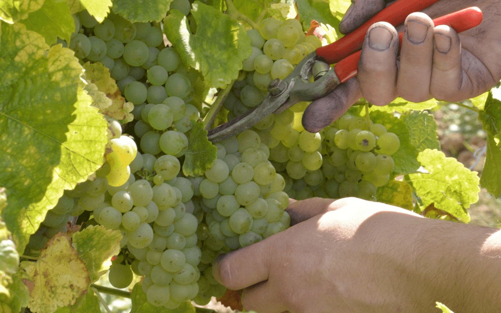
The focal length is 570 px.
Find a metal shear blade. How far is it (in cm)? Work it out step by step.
Location: (282, 97)
Opposite edges: (209, 139), (333, 68)
Size in the image = √((333 − 209)² + (139 − 68)²) = 143 px
Physical size ≈ 9.0 cm
Depth = focal length × physical size ÷ size in the image = 570 × 9.0 ÷ 143 = 35.9 cm
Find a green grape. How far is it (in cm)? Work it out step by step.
Location: (173, 143)
Opposite edges: (159, 146), (187, 138)
Size in the image = √((187 − 159)² + (146 − 138)²) = 29 px
Physical size ≈ 1.7 cm
Depth = focal length × physical size ÷ size in the image = 570 × 1.7 ÷ 29 = 33.4 cm
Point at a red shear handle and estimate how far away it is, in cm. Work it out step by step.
Location: (449, 20)
Opposite edges: (336, 71), (480, 11)
Size in the image = √((480 − 336)² + (71 − 11)²) = 156 px
Physical size ≈ 8.8 cm
Depth = focal length × physical size ÷ size in the image = 570 × 8.8 ÷ 156 = 32.2 cm
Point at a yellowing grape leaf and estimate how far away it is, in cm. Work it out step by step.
Location: (446, 184)
Opposite edges: (417, 158), (469, 205)
Size in the image = √((469 − 417)² + (205 − 158)²) = 70 px
Physical size ≈ 5.8 cm
Depth = focal length × physical size ÷ size in the image = 570 × 5.8 ÷ 70 = 47.2 cm
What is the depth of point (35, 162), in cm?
27.4
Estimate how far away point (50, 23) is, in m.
0.296
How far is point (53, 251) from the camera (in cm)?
29.6
